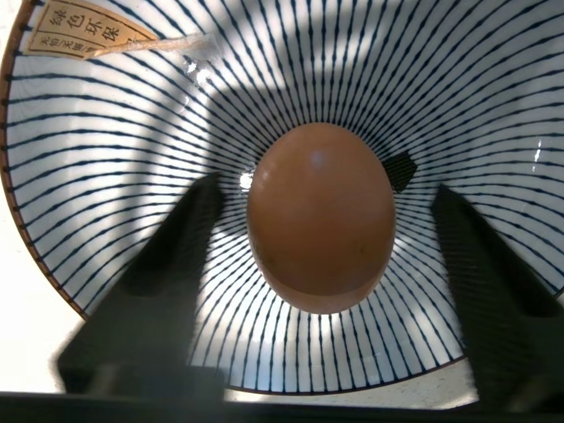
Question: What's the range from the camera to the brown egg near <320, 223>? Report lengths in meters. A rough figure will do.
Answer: That's 0.10 m.

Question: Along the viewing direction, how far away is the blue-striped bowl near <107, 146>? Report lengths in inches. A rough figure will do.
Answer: The camera is 4 in from the blue-striped bowl near <107, 146>.

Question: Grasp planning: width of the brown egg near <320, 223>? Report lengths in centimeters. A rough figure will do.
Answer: I'd put it at 4 cm.

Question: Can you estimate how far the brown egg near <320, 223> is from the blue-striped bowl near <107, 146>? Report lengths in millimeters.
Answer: I'd say 68 mm.

